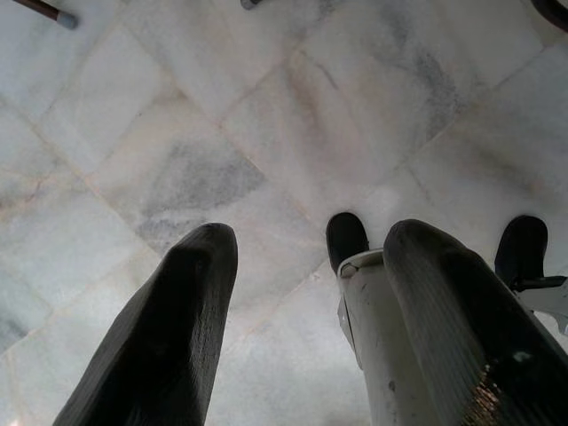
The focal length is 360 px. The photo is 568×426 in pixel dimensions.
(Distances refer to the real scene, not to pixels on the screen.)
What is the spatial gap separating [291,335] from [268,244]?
0.578 feet

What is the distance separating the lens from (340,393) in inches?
26.56

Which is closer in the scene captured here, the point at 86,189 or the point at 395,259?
the point at 395,259

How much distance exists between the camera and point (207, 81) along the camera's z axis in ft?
2.182

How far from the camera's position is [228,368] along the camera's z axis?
689mm

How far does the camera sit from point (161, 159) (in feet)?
2.229

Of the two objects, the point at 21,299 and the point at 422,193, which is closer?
the point at 422,193

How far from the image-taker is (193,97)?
2.194 feet

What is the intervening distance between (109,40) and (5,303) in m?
0.562

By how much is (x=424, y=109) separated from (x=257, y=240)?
0.381m

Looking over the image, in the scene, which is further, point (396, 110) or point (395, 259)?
point (396, 110)

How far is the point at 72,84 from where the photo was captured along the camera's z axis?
27.10 inches

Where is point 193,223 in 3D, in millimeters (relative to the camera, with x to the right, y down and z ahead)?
(-176, 21, 680)

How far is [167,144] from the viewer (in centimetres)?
67.7

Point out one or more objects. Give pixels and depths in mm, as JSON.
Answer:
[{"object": "floor", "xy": [266, 115], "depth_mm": 659}]

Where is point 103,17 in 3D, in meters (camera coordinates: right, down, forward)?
(-0.348, -0.368, 0.677)

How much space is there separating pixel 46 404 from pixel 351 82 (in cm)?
86.7

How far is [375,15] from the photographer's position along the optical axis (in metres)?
0.638
